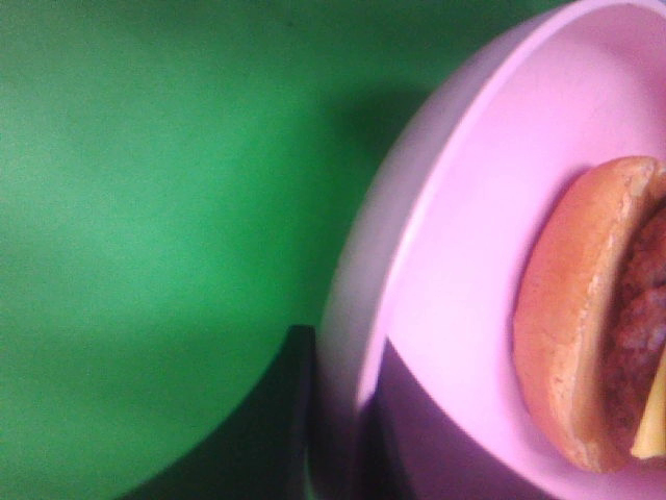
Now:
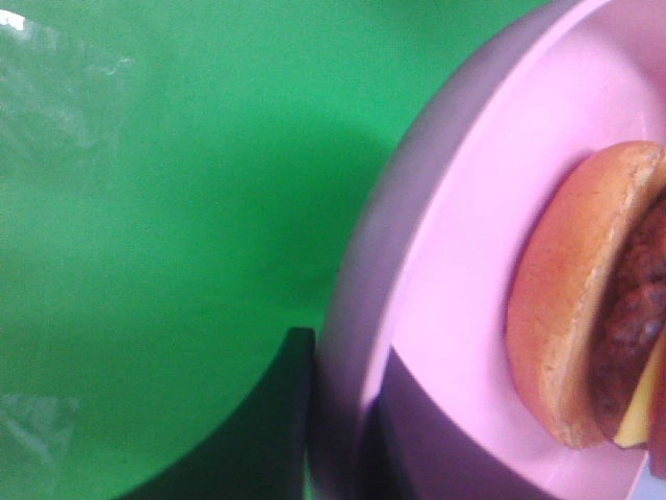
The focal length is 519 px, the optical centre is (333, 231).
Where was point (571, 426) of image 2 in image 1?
moved
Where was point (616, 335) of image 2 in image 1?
moved
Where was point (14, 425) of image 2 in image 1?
out of view
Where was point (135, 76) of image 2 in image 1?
out of view
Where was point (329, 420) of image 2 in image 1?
on the gripper
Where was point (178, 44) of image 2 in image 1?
out of view
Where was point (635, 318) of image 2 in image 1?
moved
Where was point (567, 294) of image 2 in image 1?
moved
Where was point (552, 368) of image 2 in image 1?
moved
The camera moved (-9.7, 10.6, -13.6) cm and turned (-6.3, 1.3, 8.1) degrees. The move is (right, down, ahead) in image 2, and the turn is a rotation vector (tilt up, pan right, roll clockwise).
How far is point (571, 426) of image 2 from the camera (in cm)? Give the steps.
Match in image 1: it moved, so can't triangulate
Depth ≈ 16.0 cm
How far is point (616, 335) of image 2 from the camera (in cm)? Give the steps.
Match in image 1: it moved, so can't triangulate
Depth ≈ 15.2 cm
